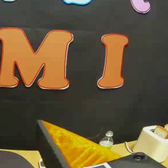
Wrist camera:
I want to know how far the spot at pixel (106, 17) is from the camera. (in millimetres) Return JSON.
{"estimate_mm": 935}
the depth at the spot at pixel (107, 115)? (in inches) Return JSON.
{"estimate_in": 41.2}
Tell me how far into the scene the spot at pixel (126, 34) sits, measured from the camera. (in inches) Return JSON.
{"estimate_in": 38.9}
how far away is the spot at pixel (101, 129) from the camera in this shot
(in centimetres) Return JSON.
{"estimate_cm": 105.3}
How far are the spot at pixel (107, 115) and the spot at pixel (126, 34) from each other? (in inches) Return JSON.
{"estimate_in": 19.7}
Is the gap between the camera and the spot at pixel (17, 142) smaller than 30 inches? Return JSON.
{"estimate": false}
